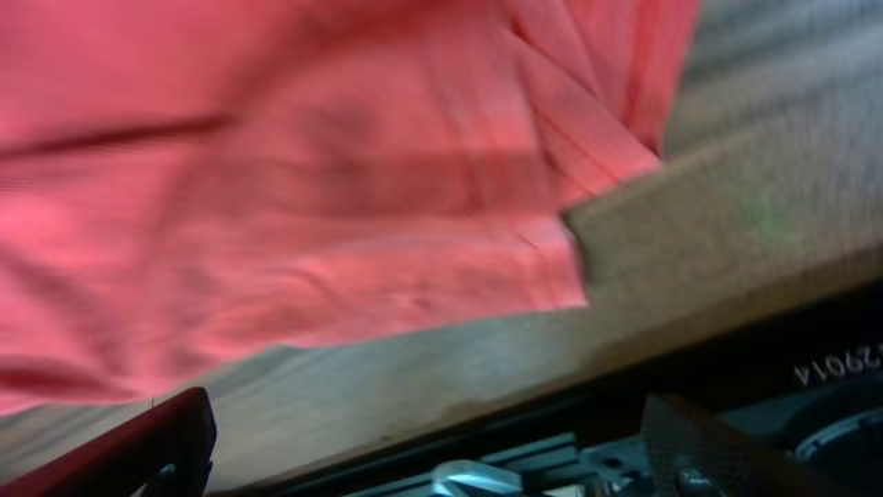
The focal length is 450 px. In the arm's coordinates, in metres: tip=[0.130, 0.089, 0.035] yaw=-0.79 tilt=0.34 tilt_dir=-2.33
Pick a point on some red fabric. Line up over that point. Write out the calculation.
Red fabric: at (295, 167)
Where the gripper would land: (435, 247)
Error right in the picture ≈ -0.035 m
Error up in the picture ≈ 0.027 m
Picture right, in the arm's axes = (cos(yaw), sin(yaw)) = (cos(-0.79), sin(-0.79)) = (0.704, -0.710)
Picture up, in the arm's axes = (-sin(yaw), cos(yaw)) = (0.710, 0.704)
Move = error right · picture right + error up · picture up = -0.035 · (0.704, -0.710) + 0.027 · (0.710, 0.704) = (-0.005, 0.044) m
New position = tip + move = (0.130, 0.089) + (-0.005, 0.044) = (0.125, 0.133) m
Length of the move = √((-0.005)² + 0.044²) = 0.044 m
Lined up before the move (within 0.02 m)? 0.044 ≥ 0.02, so no
